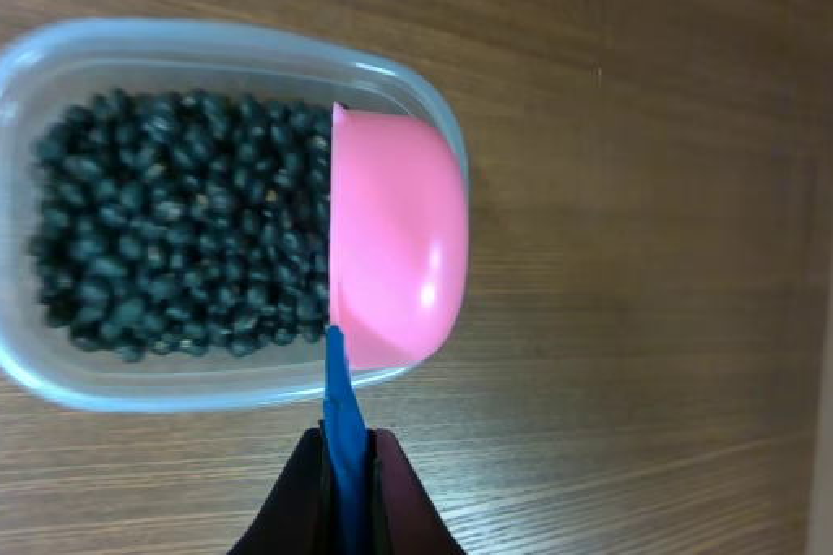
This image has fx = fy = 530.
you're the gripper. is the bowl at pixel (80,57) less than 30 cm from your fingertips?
Yes.
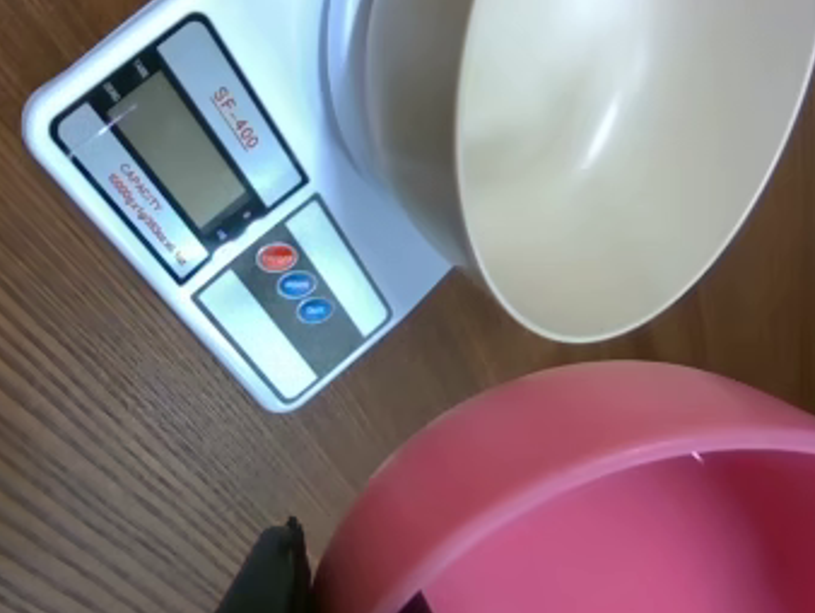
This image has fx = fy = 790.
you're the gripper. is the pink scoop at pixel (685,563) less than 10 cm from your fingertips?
Yes.
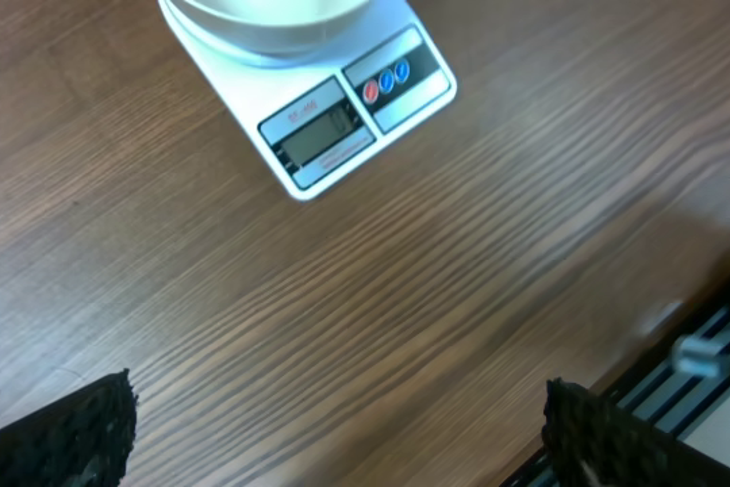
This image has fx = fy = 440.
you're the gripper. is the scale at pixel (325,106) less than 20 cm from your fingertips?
No.
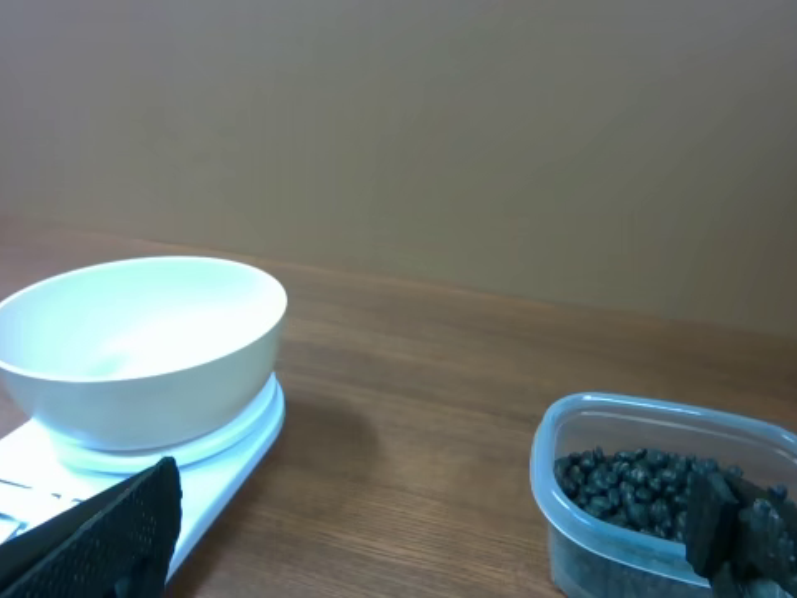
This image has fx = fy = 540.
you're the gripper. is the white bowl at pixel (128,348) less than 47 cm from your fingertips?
Yes.
